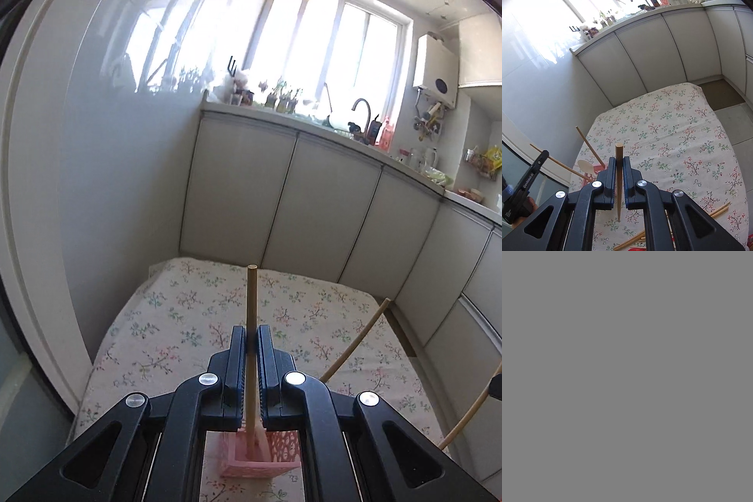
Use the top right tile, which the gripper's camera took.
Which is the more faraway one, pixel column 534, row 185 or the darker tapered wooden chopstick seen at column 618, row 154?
Pixel column 534, row 185 is farther.

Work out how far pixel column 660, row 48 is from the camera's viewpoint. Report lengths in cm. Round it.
It's about 78 cm away.

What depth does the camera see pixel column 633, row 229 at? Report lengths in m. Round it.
The camera is 0.23 m from pixel column 633, row 229.

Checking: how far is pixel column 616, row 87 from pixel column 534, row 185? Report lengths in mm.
Around 1023 mm, point to point.

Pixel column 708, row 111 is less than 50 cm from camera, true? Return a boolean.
True

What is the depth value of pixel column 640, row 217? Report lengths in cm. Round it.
It's about 25 cm away.

